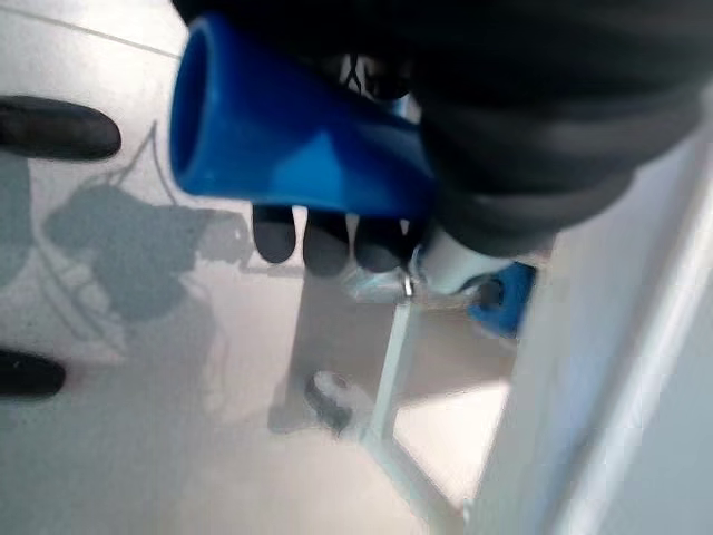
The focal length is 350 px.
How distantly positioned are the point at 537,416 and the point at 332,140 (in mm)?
234

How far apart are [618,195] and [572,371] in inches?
7.15

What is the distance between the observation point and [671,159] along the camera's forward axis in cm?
17.9

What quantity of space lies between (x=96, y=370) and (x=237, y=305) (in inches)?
8.47

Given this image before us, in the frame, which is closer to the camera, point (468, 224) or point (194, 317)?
point (468, 224)

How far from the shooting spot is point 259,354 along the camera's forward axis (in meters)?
0.640

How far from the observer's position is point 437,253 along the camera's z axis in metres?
0.104

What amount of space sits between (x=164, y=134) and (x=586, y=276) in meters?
0.532

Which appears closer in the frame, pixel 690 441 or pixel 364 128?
pixel 364 128

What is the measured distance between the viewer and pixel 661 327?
18.7cm

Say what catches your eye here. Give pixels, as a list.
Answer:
- blue handle (291, 134)

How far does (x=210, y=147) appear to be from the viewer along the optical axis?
0.069 m

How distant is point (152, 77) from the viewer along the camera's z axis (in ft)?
1.506

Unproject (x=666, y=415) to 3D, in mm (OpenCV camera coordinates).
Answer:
(176, 74, 199)

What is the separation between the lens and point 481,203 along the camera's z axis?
0.238ft

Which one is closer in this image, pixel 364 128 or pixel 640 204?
pixel 364 128

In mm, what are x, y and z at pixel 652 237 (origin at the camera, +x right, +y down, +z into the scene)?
(157, -26, 188)

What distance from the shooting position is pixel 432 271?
0.112 meters
